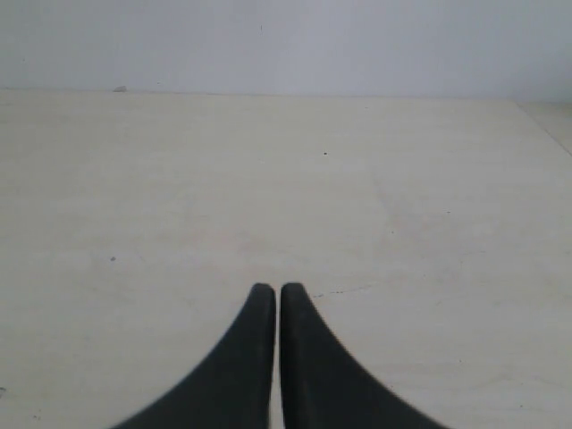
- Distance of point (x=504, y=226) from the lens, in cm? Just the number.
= 42.3
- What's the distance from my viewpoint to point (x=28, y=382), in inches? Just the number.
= 10.7
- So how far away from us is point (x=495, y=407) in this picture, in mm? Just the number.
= 272
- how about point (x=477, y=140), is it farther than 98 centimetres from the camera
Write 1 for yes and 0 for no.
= 0
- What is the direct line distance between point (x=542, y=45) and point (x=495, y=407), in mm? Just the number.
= 561
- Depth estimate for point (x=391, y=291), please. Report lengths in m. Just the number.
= 0.347
